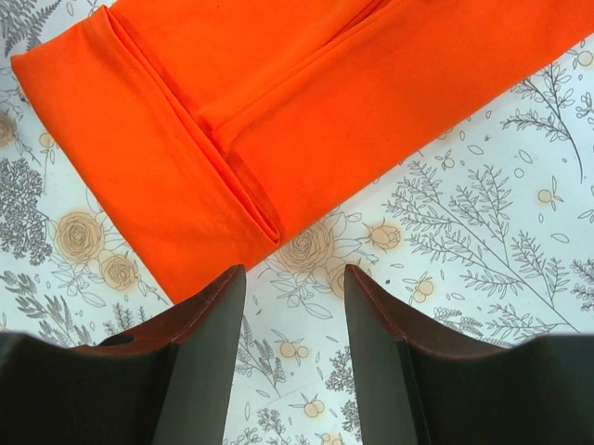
Roughly how far is point x=305, y=212 from point x=366, y=225 in the actual scene?
[A] 0.29 metres [B] 0.04 metres [C] 0.15 metres [D] 0.08 metres
B
Point x=474, y=20 and point x=12, y=187: which one is nearer to the camera?
[A] point x=12, y=187 [B] point x=474, y=20
B
How far back from the lens is point x=75, y=290?
[A] 0.28 metres [B] 0.16 metres [C] 0.05 metres [D] 0.09 metres
A
Depth to point x=257, y=55, please.
[A] 0.14 metres [B] 0.44 metres [C] 0.24 metres
C
I'd like to know the distance between point x=75, y=290 and point x=12, y=187.
[A] 0.17 metres [B] 0.03 metres [C] 0.05 metres [D] 0.09 metres
D
